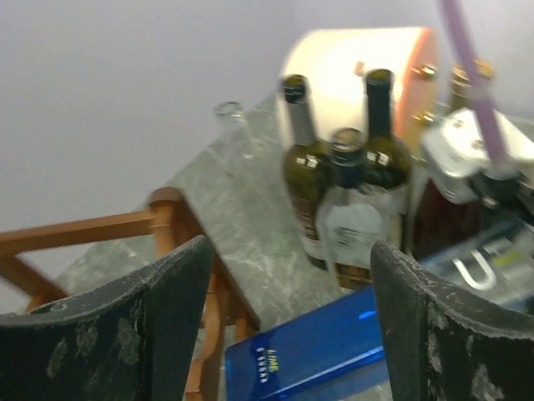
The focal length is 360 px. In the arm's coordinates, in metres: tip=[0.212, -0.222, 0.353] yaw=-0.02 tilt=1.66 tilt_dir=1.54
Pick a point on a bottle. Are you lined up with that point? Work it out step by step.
Bottle: pixel (357, 236)
Going straight down, the gripper lands at: (331, 381)
Error right in the picture: about 0.031 m
Error up in the picture: about 0.135 m
Picture right, in the arm's axes = (cos(yaw), sin(yaw)) = (cos(-0.02), sin(-0.02)) = (1.000, -0.020)
Picture up, in the arm's axes = (-sin(yaw), cos(yaw)) = (0.020, 1.000)
Move = error right * picture right + error up * picture up = 0.031 * (1.000, -0.020) + 0.135 * (0.020, 1.000) = (0.034, 0.134) m
New position = tip + move = (0.212, -0.222) + (0.034, 0.134) = (0.246, -0.088) m
Length of the move = sqrt(0.034^2 + 0.134^2) = 0.138 m
Lined up (within 0.02 m)? 0.138 >= 0.02, so no
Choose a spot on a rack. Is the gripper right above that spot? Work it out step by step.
Rack: pixel (164, 221)
Going straight down, the gripper lands at: (331, 381)
Error right in the picture: about -0.123 m
Error up in the picture: about 0.100 m
Picture right, in the arm's axes = (cos(yaw), sin(yaw)) = (cos(-0.02), sin(-0.02)) = (1.000, -0.020)
Picture up, in the arm's axes = (-sin(yaw), cos(yaw)) = (0.020, 1.000)
Move = error right * picture right + error up * picture up = -0.123 * (1.000, -0.020) + 0.100 * (0.020, 1.000) = (-0.121, 0.102) m
New position = tip + move = (0.212, -0.222) + (-0.121, 0.102) = (0.091, -0.120) m
Length of the move = sqrt((-0.121)^2 + 0.102^2) = 0.158 m
Lined up (within 0.02 m)? 0.158 >= 0.02, so no
